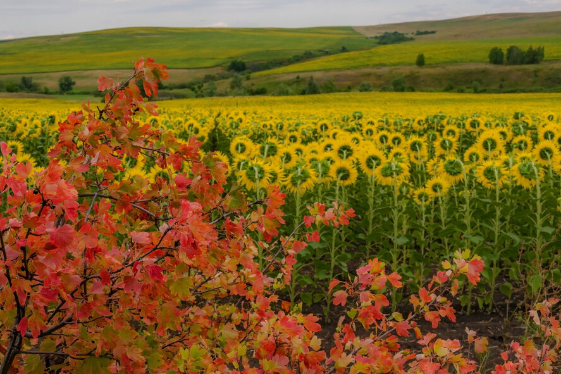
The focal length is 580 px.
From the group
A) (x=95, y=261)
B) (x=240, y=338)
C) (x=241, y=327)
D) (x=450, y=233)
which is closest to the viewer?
(x=95, y=261)

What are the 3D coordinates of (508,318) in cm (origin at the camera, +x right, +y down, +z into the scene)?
(214, 124, 563)

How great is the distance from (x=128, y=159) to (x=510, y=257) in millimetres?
4612

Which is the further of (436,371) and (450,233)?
(450,233)

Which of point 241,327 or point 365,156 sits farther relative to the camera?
point 365,156

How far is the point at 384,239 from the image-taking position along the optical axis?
6.61 m

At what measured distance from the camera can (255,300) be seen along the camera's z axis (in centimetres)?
265

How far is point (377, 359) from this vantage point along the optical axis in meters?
2.03

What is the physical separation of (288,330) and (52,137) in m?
10.4

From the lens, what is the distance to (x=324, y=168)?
6.19 meters

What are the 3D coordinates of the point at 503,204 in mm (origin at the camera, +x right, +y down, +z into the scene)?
(2225, 178, 5976)

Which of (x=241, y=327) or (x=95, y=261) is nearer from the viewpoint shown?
(x=95, y=261)

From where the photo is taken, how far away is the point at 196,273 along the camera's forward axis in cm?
293

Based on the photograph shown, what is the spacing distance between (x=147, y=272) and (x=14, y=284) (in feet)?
1.11

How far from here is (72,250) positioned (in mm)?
1456

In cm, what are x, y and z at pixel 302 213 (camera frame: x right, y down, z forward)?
(23, 28, 615)

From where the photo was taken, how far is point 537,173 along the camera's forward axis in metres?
6.04

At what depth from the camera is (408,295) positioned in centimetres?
623

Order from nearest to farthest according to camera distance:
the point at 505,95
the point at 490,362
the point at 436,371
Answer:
the point at 436,371
the point at 490,362
the point at 505,95

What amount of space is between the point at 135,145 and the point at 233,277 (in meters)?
0.65

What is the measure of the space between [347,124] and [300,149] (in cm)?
676

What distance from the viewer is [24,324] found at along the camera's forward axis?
4.91 ft

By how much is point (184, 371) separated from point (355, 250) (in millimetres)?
5870
